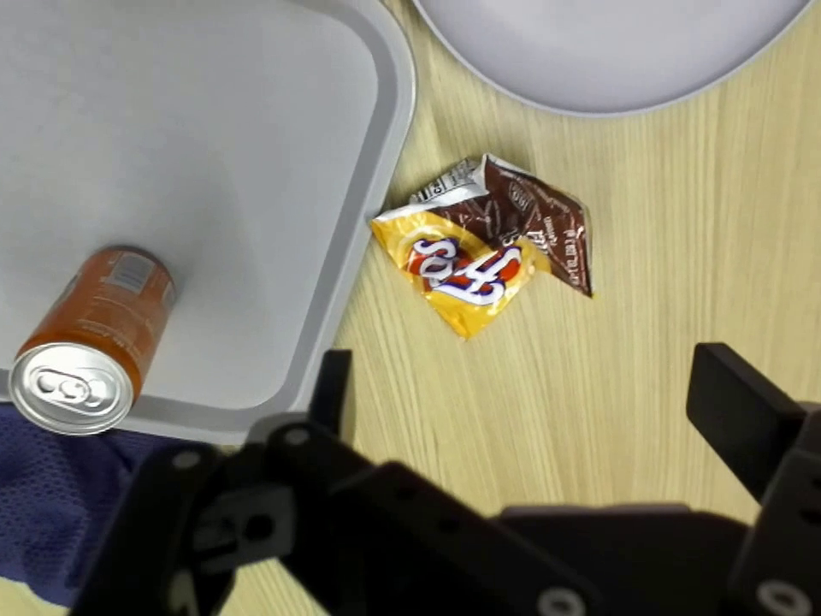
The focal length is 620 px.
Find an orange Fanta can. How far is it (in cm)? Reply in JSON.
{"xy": [97, 312], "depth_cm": 30.3}
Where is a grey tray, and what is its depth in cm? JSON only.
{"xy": [236, 170], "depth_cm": 35.7}
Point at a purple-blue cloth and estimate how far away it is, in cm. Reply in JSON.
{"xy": [23, 505], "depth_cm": 39.2}
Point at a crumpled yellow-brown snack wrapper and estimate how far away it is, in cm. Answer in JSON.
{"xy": [442, 273], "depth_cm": 36.7}
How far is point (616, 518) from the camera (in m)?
0.09
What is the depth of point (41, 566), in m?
0.41
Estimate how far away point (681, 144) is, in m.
0.39
